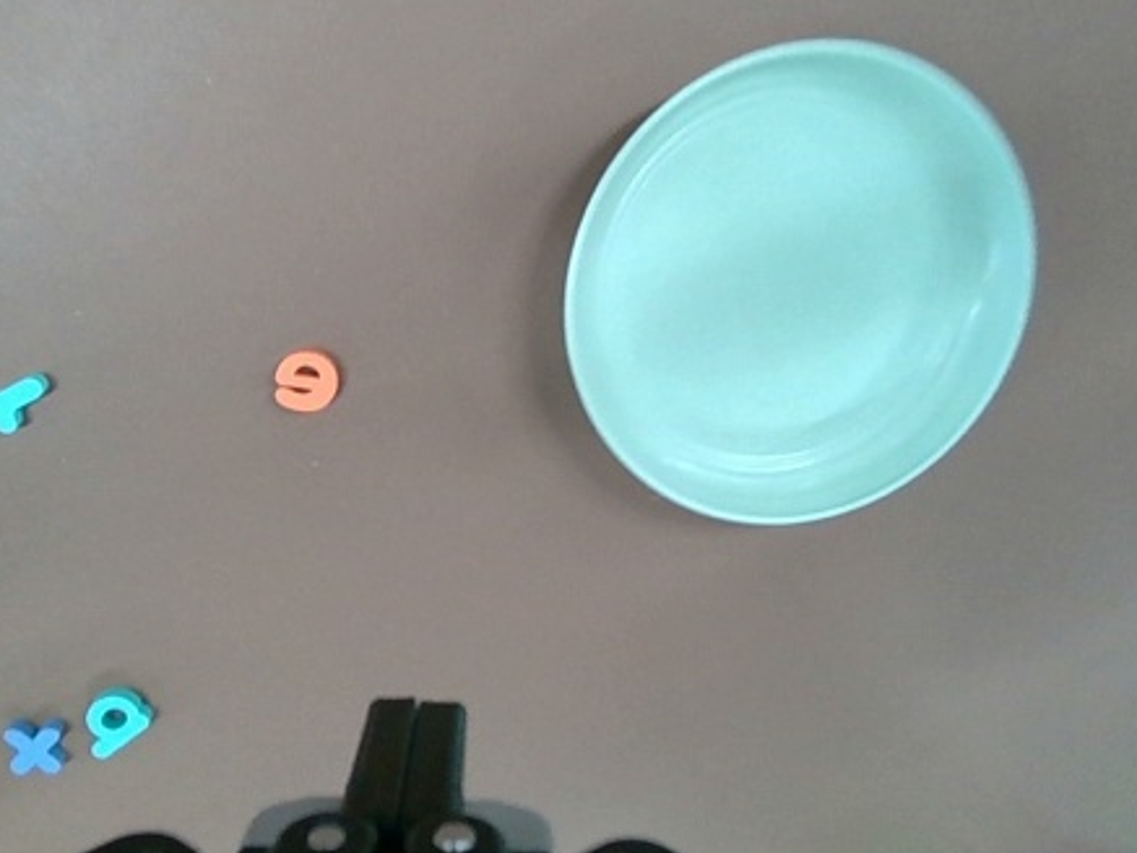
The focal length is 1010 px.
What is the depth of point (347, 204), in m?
0.403
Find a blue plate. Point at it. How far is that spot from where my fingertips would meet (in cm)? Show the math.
Where the fingertips would meet: at (421, 763), depth ≈ 16.4 cm
Blue plate: at (802, 274), depth ≈ 42.6 cm
Ahead = object depth − fingertip depth = 42.6 − 16.4 = 26.2 cm
Right of the fingertips ≈ 14.4 cm
Down from the fingertips ≈ -11.2 cm
Total distance = √(ahead² + right² + down²) = √(26.2² + 14.4² + (-11.2)²) = 31.9 cm
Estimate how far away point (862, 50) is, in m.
0.382
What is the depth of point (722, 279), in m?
0.422
